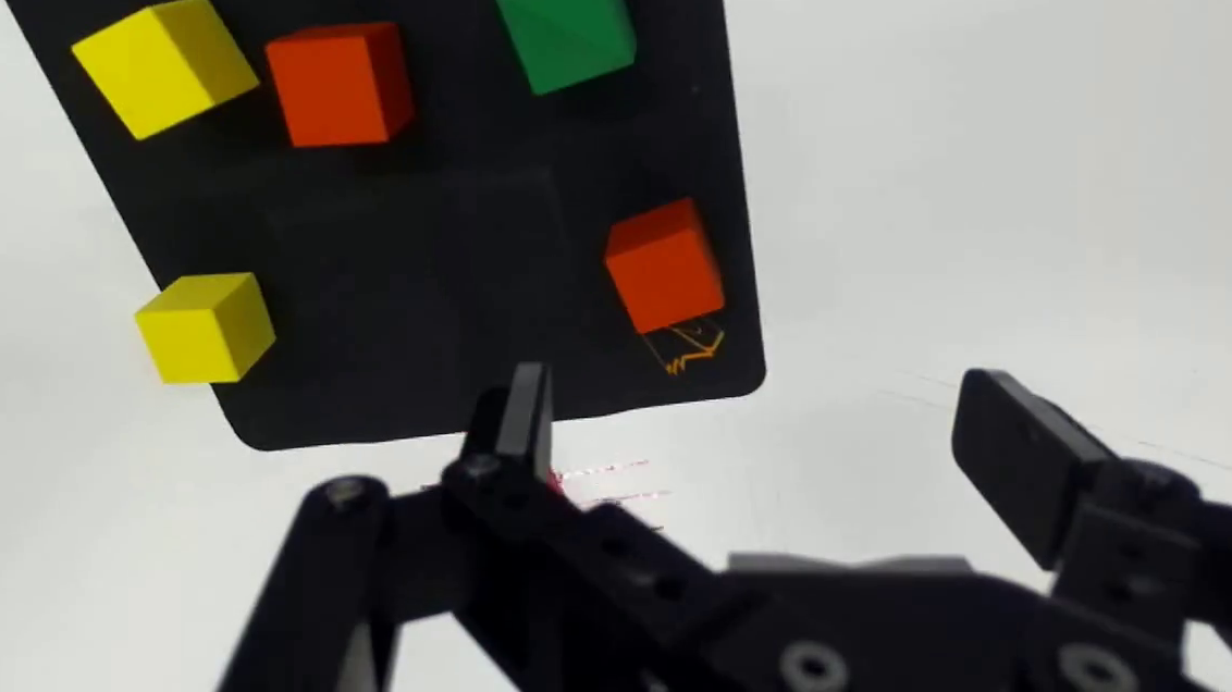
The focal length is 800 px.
I need the width of the yellow cube at (x=163, y=62).
[a] 0.111 m
[b] 0.039 m
[c] 0.065 m
[d] 0.023 m
Answer:
[c]
Could you tell me the width of the red block at (x=337, y=62)?
[a] 0.104 m
[b] 0.037 m
[c] 0.022 m
[d] 0.062 m
Answer:
[d]
what depth is the green cube at (x=565, y=15) at
[a] 1.510 m
[b] 0.722 m
[c] 0.345 m
[d] 0.165 m
Answer:
[c]
What's the straight distance from the red block at (x=337, y=62) over to the green cube at (x=565, y=15)?
[a] 0.254 m
[b] 0.108 m
[c] 0.390 m
[d] 0.166 m
Answer:
[b]
